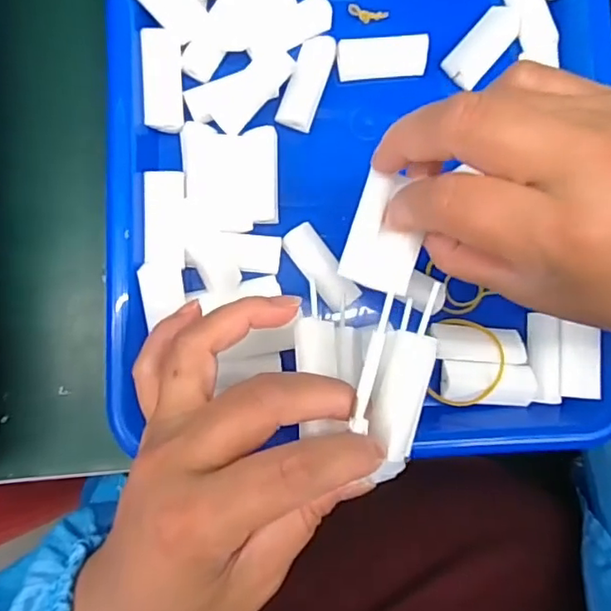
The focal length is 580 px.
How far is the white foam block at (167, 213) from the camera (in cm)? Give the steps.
Endpoints: (164, 171), (164, 262)
Actual span: about 4.3 cm
Span in the image = 262 - 171 = 91 px
Depth = focal length * actual span / span in the image = 580 * 4.3 / 91 = 27.4 cm
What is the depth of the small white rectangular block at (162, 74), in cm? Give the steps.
Endpoints: (160, 27), (164, 133)
Actual span: about 5.0 cm
Span in the image = sqrt((164 - 160)^2 + (133 - 27)^2) = 106 px
Depth = focal length * actual span / span in the image = 580 * 5.0 / 106 = 27.4 cm
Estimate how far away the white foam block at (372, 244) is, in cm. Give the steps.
Endpoints: (404, 179), (368, 288)
Actual span: about 4.3 cm
Span in the image = sqrt((404 - 368)^2 + (288 - 179)^2) = 115 px
Depth = focal length * actual span / span in the image = 580 * 4.3 / 115 = 21.7 cm
